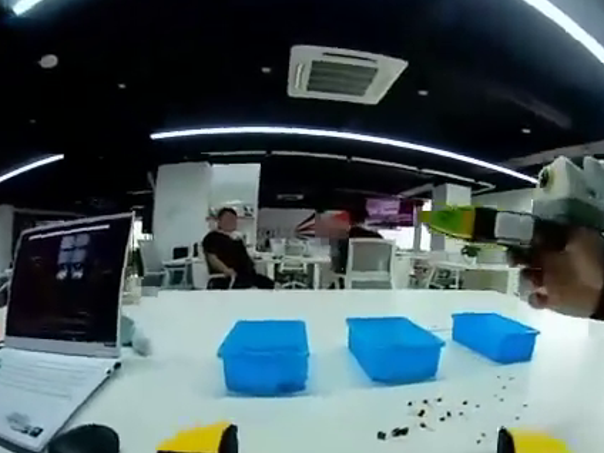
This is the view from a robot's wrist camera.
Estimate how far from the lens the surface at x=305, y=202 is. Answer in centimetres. Roughly 540.9 centimetres.
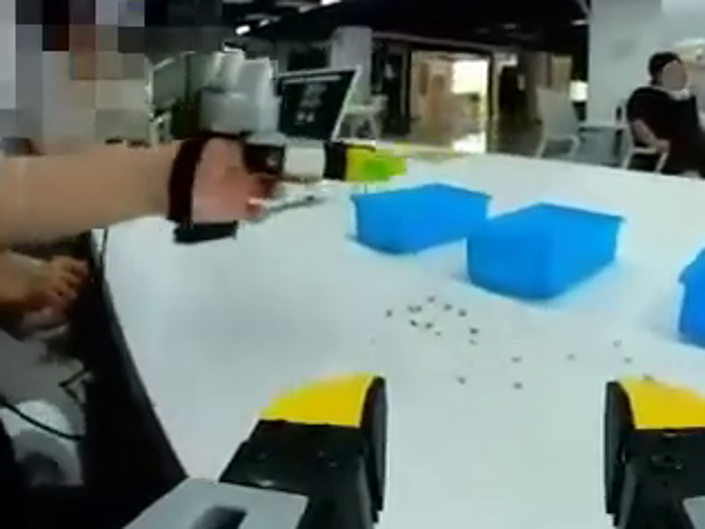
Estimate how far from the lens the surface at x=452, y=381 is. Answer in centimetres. Roughly 32.1 centimetres.
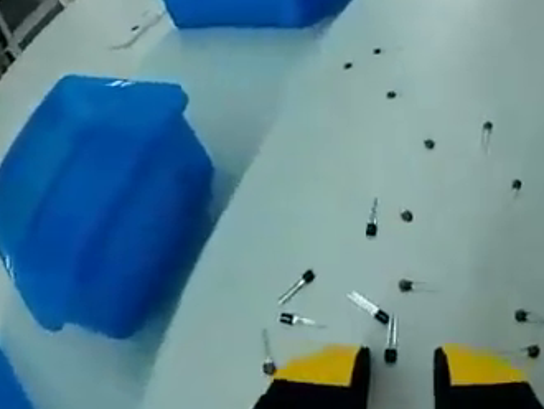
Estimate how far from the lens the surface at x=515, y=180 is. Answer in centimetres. Roughly 13.1 centimetres.
